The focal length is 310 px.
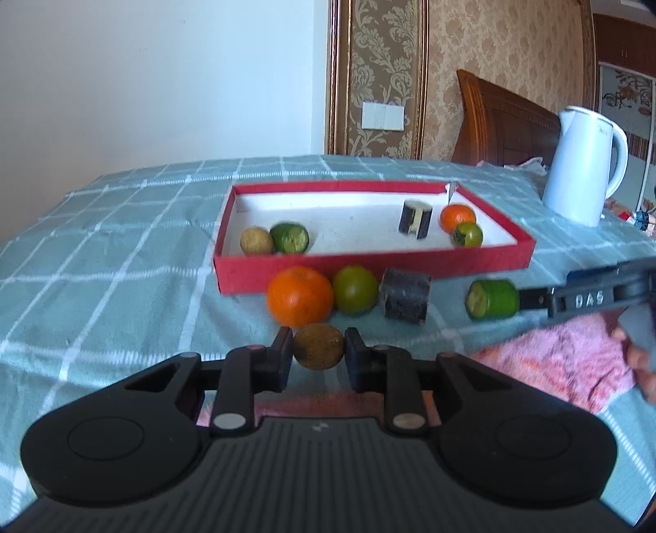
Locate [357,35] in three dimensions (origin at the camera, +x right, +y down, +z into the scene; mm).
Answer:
(117, -690, 751)

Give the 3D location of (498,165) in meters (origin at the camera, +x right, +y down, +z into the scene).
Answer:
(0.817, -0.430, 1.176)

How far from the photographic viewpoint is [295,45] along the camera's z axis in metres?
0.77

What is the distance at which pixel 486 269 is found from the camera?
261 millimetres

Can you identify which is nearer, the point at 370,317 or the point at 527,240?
the point at 370,317

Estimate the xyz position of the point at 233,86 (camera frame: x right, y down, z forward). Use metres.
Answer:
(-0.252, -0.504, 0.764)

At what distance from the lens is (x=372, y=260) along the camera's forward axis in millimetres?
227

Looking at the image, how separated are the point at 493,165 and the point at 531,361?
121.5 cm

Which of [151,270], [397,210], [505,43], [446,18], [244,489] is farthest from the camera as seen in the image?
[505,43]

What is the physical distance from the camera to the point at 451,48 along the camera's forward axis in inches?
37.48

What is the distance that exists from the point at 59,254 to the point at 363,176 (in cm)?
50.8

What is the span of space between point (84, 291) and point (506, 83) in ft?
5.82

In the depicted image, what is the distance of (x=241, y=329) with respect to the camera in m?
0.20

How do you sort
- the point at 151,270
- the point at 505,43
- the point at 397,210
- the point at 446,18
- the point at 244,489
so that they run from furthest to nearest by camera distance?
the point at 505,43
the point at 446,18
the point at 397,210
the point at 151,270
the point at 244,489

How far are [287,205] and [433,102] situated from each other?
0.99 metres

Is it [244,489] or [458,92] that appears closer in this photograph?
[244,489]

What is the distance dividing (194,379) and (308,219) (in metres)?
0.28

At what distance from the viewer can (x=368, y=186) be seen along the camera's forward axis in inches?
15.64

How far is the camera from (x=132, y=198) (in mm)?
426

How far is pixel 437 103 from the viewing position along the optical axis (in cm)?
104.6

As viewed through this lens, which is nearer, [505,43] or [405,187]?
[405,187]

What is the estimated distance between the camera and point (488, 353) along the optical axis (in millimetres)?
154

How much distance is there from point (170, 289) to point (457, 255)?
241 mm
